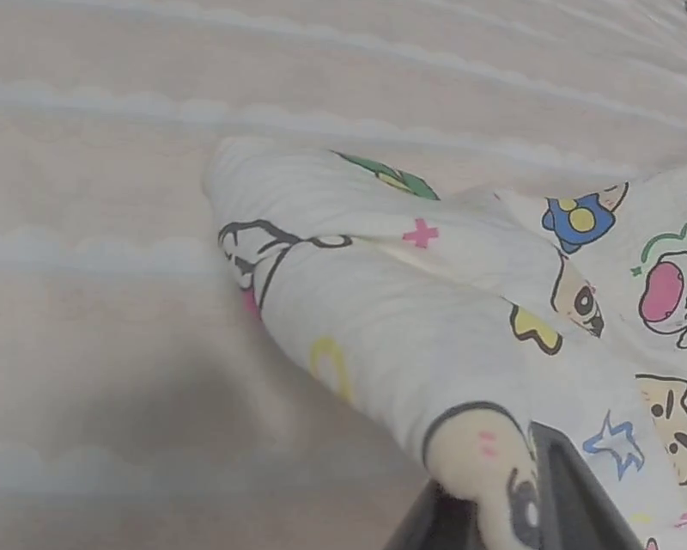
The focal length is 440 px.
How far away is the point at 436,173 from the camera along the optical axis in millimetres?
232

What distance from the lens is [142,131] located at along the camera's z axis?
20.4 centimetres

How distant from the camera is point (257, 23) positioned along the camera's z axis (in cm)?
25.1

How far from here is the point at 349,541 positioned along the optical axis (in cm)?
14.2

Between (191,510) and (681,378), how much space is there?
189mm

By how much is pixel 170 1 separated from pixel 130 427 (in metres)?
0.228

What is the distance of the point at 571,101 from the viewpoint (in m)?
0.296

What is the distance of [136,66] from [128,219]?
8.9 centimetres

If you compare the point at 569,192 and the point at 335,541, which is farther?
the point at 569,192

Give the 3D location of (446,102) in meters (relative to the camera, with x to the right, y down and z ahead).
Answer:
(0.060, -0.107, 0.260)

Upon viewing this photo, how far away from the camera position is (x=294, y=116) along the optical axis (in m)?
0.227

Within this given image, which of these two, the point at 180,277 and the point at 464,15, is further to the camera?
the point at 464,15

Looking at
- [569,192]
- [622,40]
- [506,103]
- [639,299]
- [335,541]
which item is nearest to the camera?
[335,541]

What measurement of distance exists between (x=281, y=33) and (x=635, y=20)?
0.484m

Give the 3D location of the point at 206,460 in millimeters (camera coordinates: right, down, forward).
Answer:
(-47, 60, 148)

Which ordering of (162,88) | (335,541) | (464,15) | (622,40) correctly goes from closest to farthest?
(335,541) → (162,88) → (464,15) → (622,40)

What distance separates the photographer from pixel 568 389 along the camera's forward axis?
0.101 metres

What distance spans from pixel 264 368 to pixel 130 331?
49 millimetres

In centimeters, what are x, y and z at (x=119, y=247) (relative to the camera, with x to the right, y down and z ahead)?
(-8.9, -0.8, 17.9)

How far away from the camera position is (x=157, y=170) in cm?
19.8

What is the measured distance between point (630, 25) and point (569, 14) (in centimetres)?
12.8

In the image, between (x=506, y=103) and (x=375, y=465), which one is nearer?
(x=375, y=465)

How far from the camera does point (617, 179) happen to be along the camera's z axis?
0.269 meters
